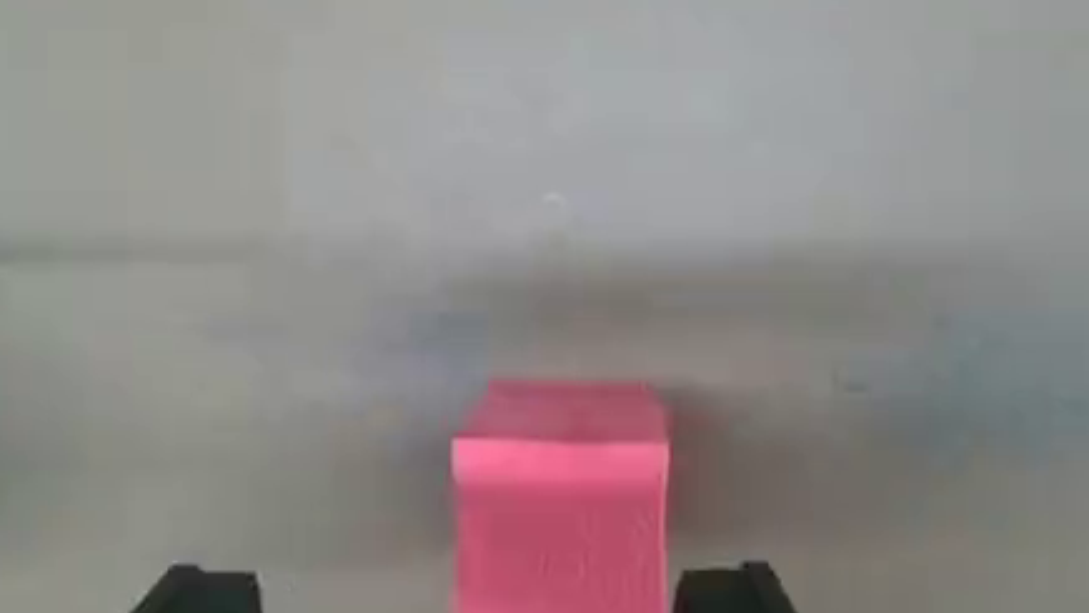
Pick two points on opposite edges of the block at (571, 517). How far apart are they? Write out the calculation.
Real span ≈ 5.7 cm
Edges: (457, 515), (667, 520)
Span in pixels = √((667 − 457)² + (520 − 515)²) = 210 px
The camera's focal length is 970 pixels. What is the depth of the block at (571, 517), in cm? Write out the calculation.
Depth = focal length × real span ÷ span in pixels = 970 × 5.7 ÷ 210 = 26.3 cm
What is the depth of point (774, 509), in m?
0.385
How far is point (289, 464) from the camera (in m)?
0.401
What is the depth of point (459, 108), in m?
0.384
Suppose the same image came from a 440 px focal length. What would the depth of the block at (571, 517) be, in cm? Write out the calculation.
Depth = focal length × real span ÷ span in pixels = 440 × 5.7 ÷ 210 = 11.9 cm
